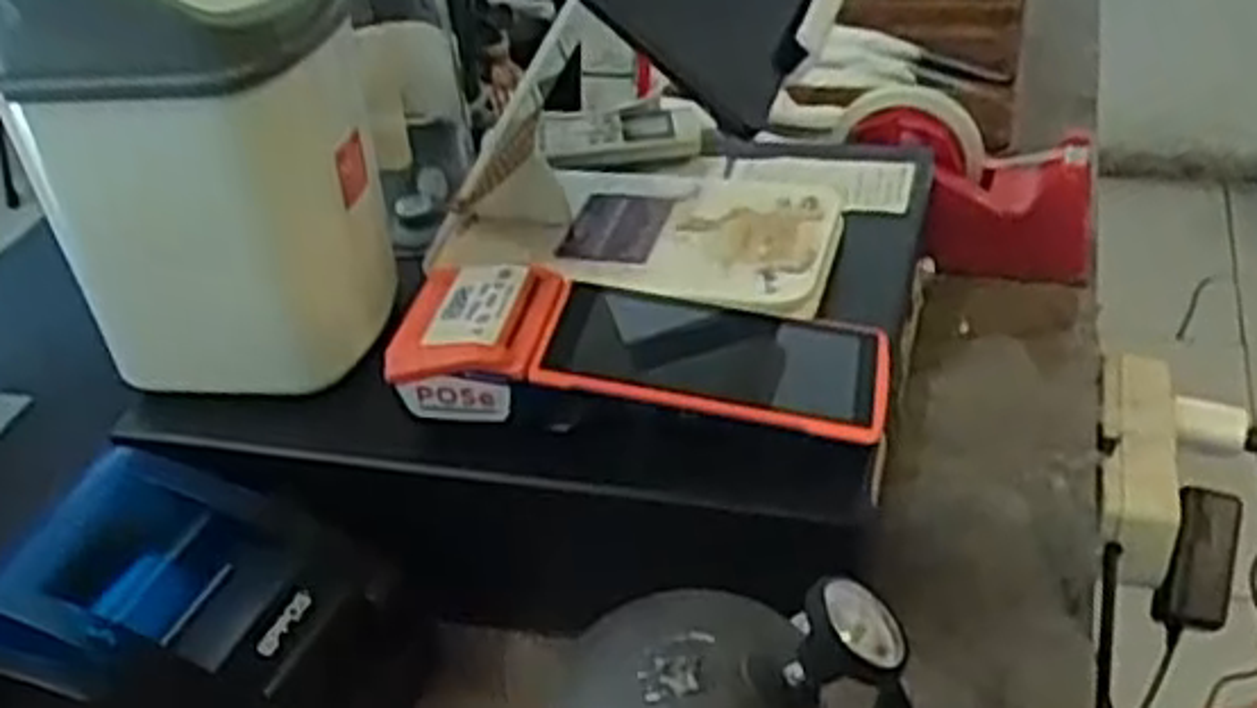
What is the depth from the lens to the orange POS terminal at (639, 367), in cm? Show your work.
Opposite edges: (398, 326), (892, 389)
True span across the line of sight ≈ 22.7 cm
Span in the image = √((892 − 398)² + (389 − 326)²) = 498 px
Focal length ≈ 1330 px
Depth = focal length × true span / span in the image = 1330 × 22.7 / 498 = 60.6 cm
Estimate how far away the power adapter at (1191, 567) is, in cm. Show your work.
Opposite edges: (1211, 489), (1184, 627)
True span across the line of sight ≈ 7.5 cm
Span in the image = √((1211 − 1184)² + (627 − 489)²) = 141 px
Depth = focal length × true span / span in the image = 1330 × 7.5 / 141 = 70.7 cm
